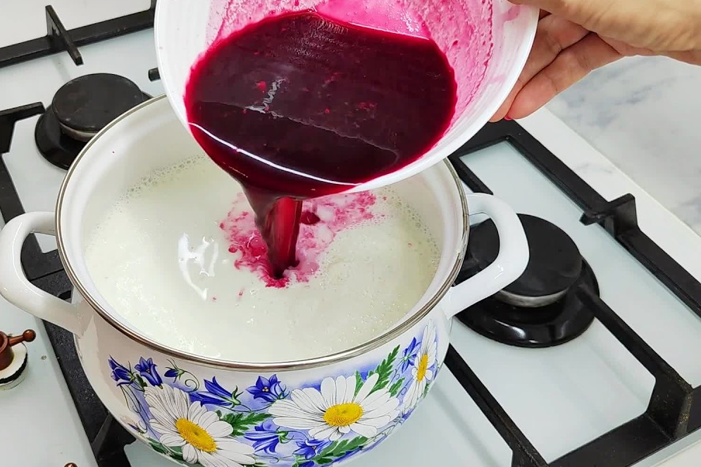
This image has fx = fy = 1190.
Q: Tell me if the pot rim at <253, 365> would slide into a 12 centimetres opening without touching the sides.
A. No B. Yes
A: A.
